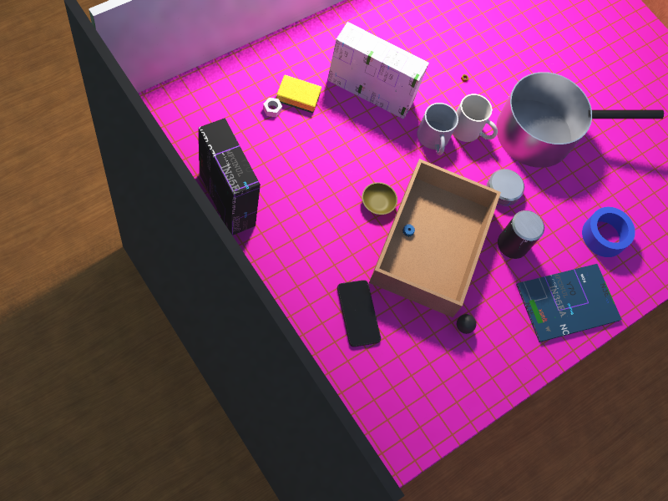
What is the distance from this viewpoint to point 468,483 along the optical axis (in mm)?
2499

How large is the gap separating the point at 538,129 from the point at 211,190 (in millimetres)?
827

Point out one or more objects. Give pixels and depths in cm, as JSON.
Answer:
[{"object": "pot", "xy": [550, 118], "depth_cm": 207.1}, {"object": "nut", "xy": [273, 103], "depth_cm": 197.2}]

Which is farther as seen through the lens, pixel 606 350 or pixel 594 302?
pixel 606 350

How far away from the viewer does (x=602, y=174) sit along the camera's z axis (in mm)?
2032

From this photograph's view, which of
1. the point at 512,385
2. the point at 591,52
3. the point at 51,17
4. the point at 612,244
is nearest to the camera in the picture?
the point at 512,385

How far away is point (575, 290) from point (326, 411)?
77.6 centimetres

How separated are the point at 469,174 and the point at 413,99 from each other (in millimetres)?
228

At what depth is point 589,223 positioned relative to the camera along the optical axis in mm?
1924

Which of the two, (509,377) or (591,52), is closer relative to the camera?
(509,377)

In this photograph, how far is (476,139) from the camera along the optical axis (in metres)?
2.021

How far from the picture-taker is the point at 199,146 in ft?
5.769

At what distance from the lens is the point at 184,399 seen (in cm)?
248.2

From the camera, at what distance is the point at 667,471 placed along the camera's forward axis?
2598mm

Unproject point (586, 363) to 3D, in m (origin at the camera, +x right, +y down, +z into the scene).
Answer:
(0.823, 0.369, 2.705)

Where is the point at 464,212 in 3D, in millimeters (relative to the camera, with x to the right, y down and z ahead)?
(304, -88, 1933)

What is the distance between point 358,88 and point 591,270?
69.5cm

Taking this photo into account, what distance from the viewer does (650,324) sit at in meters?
2.794
